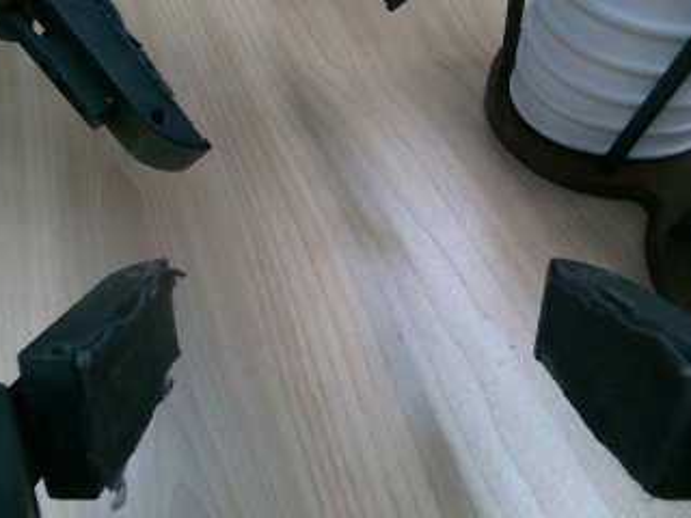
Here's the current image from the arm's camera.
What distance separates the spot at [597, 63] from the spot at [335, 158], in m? about 0.110 m
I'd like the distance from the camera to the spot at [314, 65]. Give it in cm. about 25.5 cm
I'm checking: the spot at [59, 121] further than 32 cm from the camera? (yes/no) no
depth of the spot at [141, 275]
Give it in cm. about 8.8 cm
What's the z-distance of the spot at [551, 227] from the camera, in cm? about 19.8 cm
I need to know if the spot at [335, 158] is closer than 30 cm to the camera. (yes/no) yes
